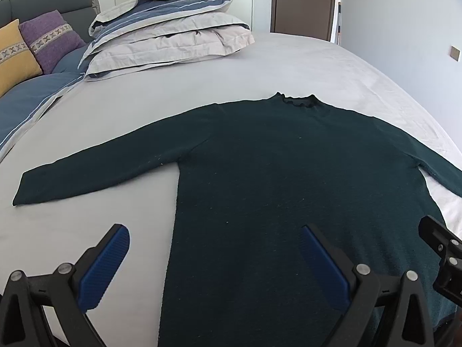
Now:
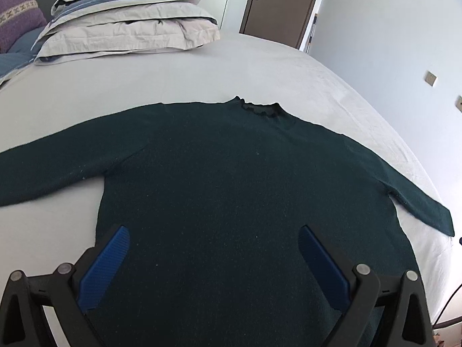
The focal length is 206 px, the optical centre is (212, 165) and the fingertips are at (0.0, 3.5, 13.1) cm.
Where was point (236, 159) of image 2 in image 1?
[283, 143]
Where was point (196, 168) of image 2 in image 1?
[252, 151]
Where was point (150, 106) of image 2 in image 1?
[206, 107]
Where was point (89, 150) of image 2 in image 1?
[161, 144]
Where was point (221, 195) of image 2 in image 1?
[272, 171]
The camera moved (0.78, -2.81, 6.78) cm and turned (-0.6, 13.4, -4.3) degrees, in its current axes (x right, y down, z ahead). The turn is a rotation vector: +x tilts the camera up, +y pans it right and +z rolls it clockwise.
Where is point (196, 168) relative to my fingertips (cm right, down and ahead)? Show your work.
In image 1: (252, 151)
Lens distortion: small
With the camera's turn undone = (252, 151) rotated by (0.6, -13.4, 4.3) degrees = (204, 150)
Shift in y = 150 - 168 = -18 px
Pixels from centre = 150 - 165 = -15 px
Depth = (focal length * move down - pixels from centre * move ahead) / shift = (206 * (-2.81) - (-15) * 6.78) / (-18) = (-578.86 - (-101.7)) / (-18) = -477.16 / (-18) = 26.5 cm
Right of the camera = (x - centre x) * depth / focal length = (196 - 212) * 26.5 / 206 = -2.1 cm
Down from the camera = (y - centre y) * depth / focal length = (168 - 165) * 26.5 / 206 = 0.4 cm
From the fingertips = (right, down, depth) - fingertips = (-2.1, 0.4, 26.5) - (0.0, 3.5, 13.1) = (-2.1, -3.1, 13.4) cm
Would the fingertips close on that exact spot? no
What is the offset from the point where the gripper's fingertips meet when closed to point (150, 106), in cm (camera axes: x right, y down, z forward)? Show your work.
In image 1: (206, 107)
Lens distortion: too large to triangulate
Depth: about 33.5 cm
Right of the camera: about -10.8 cm
Down from the camera: about -10.1 cm
From the fingertips = (right, down, depth) - fingertips = (-10.8, -10.1, 33.5) - (0.0, 3.5, 13.1) = (-10.8, -13.6, 20.4) cm
Would the fingertips close on that exact spot? no
